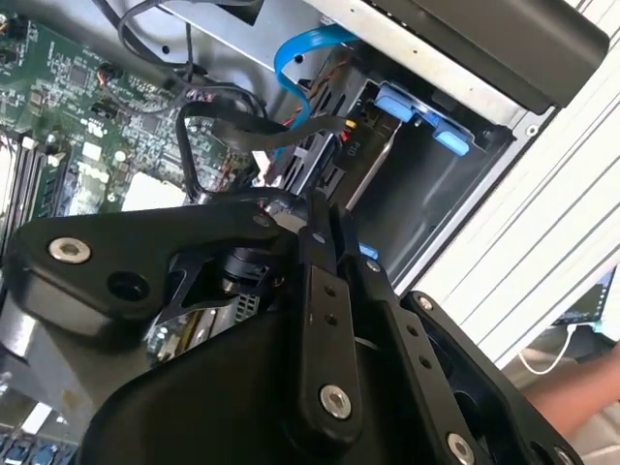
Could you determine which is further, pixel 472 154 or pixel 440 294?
pixel 440 294

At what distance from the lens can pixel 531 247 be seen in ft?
1.268

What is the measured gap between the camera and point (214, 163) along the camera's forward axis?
0.323 meters

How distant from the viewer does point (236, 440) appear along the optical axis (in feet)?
0.202

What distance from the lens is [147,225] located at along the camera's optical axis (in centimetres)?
8.9

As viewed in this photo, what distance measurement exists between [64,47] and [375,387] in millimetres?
327

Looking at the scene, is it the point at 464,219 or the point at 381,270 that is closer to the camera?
the point at 381,270

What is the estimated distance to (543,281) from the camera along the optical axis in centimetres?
40.8

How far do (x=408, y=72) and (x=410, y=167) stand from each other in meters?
0.094

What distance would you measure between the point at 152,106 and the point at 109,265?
10.41 inches

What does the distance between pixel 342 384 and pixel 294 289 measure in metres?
0.032

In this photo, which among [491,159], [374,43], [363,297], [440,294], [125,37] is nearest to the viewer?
[363,297]

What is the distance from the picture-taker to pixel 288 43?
0.510 ft

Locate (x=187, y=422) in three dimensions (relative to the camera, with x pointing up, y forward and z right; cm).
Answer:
(-3.0, 6.0, -1.9)

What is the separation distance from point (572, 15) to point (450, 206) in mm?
90

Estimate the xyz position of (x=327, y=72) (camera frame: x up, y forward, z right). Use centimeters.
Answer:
(8.7, 21.0, 1.1)

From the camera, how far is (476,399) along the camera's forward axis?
0.319 feet

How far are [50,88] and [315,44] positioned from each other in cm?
25.1

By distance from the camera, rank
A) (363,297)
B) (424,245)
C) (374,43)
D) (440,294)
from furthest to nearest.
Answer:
(440,294) → (424,245) → (374,43) → (363,297)

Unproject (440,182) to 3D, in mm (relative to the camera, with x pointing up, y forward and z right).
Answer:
(27, 217, 75)

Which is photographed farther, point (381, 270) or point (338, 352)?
point (381, 270)

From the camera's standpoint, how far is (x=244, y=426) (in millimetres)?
64

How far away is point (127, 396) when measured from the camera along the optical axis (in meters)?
0.059
